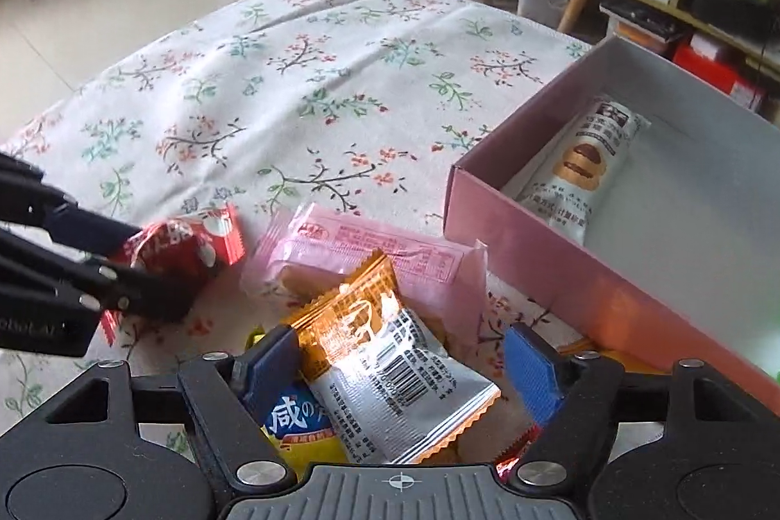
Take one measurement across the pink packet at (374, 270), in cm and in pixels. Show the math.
Physical size ≈ 9.9 cm
Edge pixels: (258, 244), (485, 295)
Apparent size = √((485 - 258)² + (295 - 244)²) = 233 px
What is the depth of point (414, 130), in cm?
28.1
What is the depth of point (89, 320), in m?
0.114
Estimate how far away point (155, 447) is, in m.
0.057
